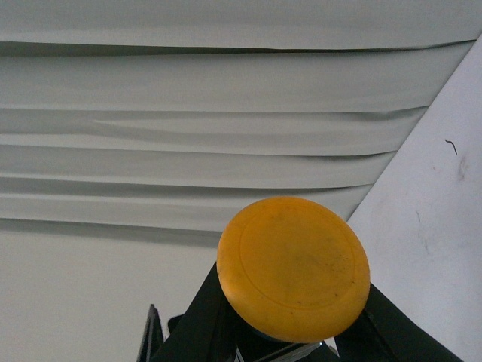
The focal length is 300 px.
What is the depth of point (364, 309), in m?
0.069
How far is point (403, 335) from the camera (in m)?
0.063
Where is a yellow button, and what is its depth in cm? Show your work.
Location: (294, 271)
Edge pixels: (222, 234), (363, 305)
Span in the image = sqrt((363 - 222)^2 + (305 - 234)^2) = 158 px
Real span ≈ 3.6 cm
Depth = focal length * real span / span in the image = 300 * 3.6 / 158 = 6.8 cm
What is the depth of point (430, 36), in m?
0.341
